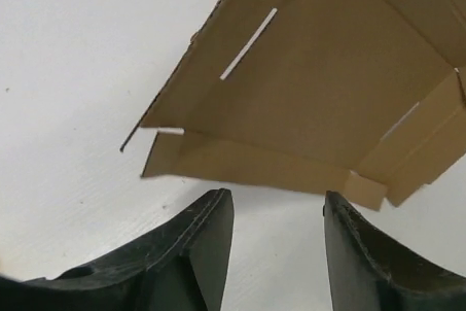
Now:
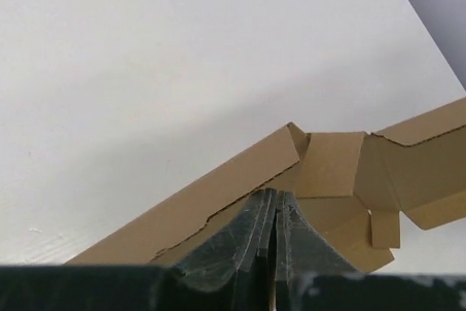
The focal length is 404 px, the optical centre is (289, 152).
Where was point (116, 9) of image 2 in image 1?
out of view
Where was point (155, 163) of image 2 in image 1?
hidden
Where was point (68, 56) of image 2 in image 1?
out of view
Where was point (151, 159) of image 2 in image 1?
hidden
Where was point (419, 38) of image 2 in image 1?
out of view
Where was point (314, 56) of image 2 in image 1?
out of view
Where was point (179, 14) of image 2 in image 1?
out of view
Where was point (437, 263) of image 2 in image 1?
out of view
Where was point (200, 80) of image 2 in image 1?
out of view
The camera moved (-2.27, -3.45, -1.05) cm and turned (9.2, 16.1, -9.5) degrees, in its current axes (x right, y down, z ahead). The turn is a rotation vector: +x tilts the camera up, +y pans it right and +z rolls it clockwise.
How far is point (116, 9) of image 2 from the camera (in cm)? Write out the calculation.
Same point in image 1: out of view, so can't triangulate
Depth ~ 43.4 cm
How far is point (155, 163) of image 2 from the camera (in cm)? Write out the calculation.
Same point in image 1: hidden, so can't triangulate
Depth ~ 39.5 cm
